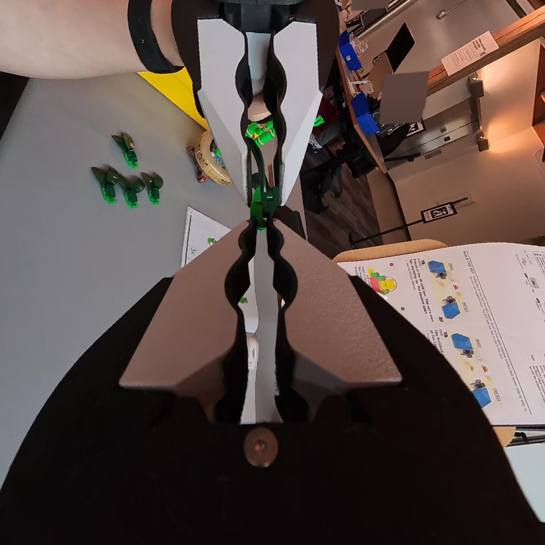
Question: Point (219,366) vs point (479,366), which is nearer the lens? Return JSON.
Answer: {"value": "point (219,366)"}

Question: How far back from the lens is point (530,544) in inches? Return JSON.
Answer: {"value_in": 1.9}

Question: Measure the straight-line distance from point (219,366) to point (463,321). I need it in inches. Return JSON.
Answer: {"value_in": 21.6}

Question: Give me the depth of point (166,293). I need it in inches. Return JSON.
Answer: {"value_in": 3.5}

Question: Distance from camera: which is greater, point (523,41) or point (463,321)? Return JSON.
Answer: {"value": "point (523,41)"}

